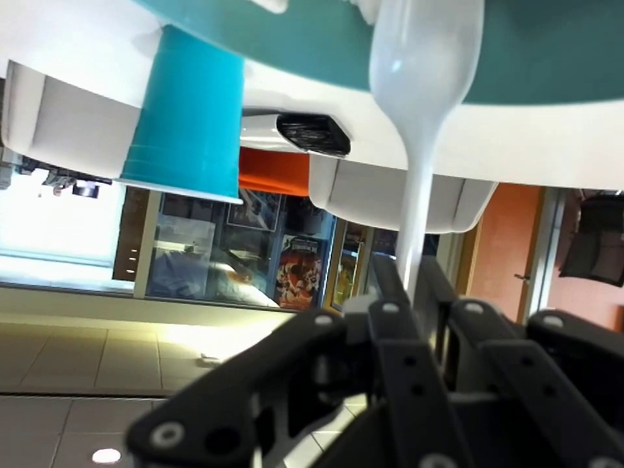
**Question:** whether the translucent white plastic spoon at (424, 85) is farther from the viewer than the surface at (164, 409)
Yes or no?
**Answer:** Yes

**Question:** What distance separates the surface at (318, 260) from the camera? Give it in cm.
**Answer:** 660

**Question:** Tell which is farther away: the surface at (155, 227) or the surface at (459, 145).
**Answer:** surface at (155, 227)

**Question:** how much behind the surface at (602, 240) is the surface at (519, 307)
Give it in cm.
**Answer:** 49

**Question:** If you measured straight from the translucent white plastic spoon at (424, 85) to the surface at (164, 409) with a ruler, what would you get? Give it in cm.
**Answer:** 12

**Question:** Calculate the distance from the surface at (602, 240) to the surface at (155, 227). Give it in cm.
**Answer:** 484

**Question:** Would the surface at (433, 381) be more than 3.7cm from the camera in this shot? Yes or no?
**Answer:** Yes

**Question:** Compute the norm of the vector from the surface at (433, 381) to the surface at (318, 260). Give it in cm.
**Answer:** 651

